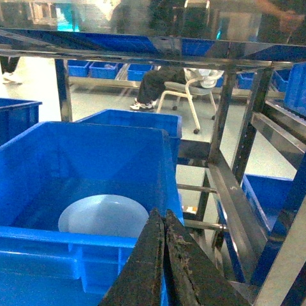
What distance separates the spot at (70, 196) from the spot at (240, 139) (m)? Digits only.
0.674
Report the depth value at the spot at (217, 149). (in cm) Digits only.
104.1
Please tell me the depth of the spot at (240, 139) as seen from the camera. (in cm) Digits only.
99.8
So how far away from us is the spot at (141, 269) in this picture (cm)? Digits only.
6.8
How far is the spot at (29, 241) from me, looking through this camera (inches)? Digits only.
10.0
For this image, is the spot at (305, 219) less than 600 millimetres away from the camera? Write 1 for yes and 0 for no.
1
